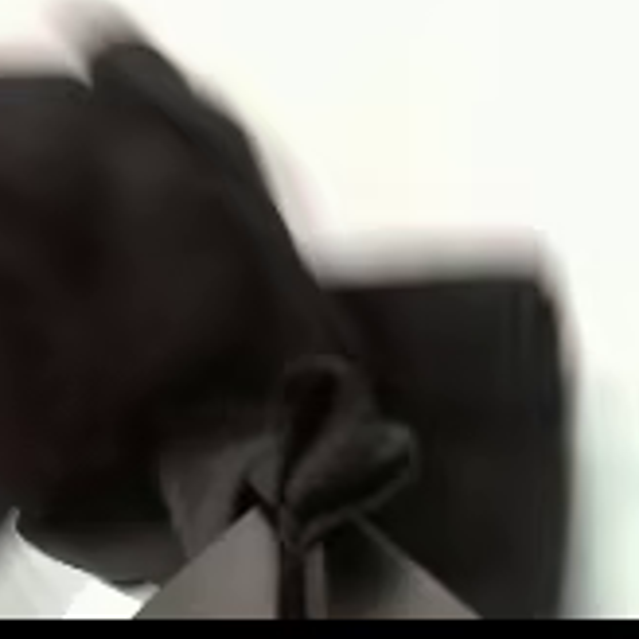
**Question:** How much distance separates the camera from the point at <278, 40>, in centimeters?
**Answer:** 34.2 cm

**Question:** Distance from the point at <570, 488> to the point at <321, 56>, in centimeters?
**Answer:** 17.6 cm

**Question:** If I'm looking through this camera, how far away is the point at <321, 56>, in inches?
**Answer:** 13.0 in

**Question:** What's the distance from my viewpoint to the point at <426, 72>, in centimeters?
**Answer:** 30.3 cm

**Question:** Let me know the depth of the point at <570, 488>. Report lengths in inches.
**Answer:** 11.5 in

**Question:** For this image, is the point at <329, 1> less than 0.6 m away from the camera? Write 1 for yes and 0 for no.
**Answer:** 1

